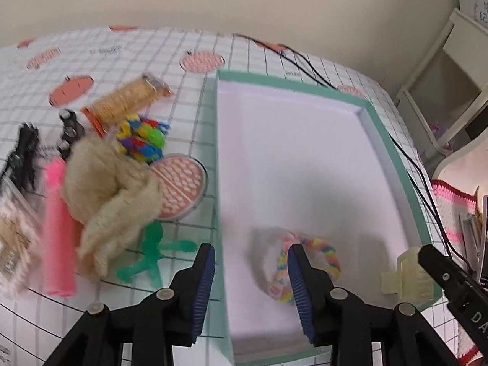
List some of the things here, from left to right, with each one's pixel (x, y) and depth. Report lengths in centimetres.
1. pink cylindrical tube: [61, 234]; 12.2 cm
2. clear plastic packet: [105, 113]; 19.8 cm
3. beige cloth: [114, 195]; 15.0 cm
4. colorful plastic toy: [141, 138]; 18.4 cm
5. colorful plastic toy: [152, 248]; 17.0 cm
6. colorful braided ring: [280, 289]; 16.5 cm
7. pale yellow plastic part: [411, 284]; 15.9 cm

